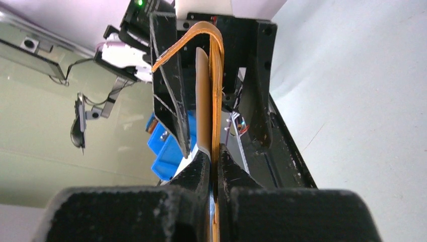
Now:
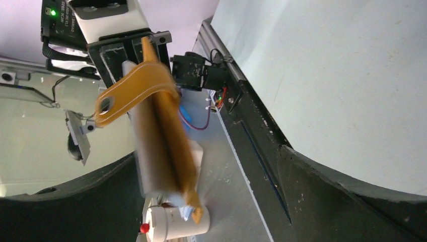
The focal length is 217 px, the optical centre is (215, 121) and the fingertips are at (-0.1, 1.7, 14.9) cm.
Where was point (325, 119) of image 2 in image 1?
[366, 179]
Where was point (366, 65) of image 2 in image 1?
[425, 142]
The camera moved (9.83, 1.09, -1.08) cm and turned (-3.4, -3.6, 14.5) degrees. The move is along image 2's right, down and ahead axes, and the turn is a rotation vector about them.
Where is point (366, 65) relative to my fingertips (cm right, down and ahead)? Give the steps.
In image 1: (425, 142)
Lens distortion: small
With the camera's turn undone = (425, 142) rotated by (3.4, 3.6, -14.5) degrees = (451, 71)
Disparity in x = 451 − 366 = 85 px
Pixels from centre = 451 − 215 = 236 px
Depth = (focal length × move right − pixels from centre × move ahead) ÷ disparity = (217 × 9.83 − 236 × (-1.08)) ÷ 85 = (2133.11 − (-254.88)) ÷ 85 = 2387.99 ÷ 85 = 28.1 cm
Right of the camera ≈ 19.9 cm
Down from the camera ≈ -7.3 cm
Offset = (right, down, depth) − fingertips = (19.9, -7.3, 28.1) − (-0.1, 1.7, 14.9) = (20.0, -9.0, 13.2) cm
Would closing now pinch that exact spot? no
